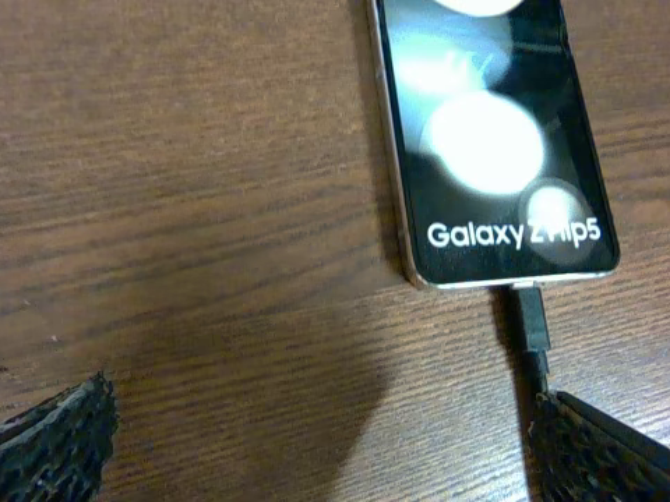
Would pixel (494, 175) be farther from the viewpoint than pixel (543, 453)?
A) Yes
B) No
A)
Pixel (225, 407) and pixel (383, 357): distance?
A) 4 centimetres
B) 7 centimetres
C) 12 centimetres
A)
Could you estimate how far pixel (595, 221) is from the camera?
A) 14 centimetres
B) 10 centimetres
A)
what is distance of pixel (225, 407) to the camera
A) 21 centimetres
B) 11 centimetres
B)
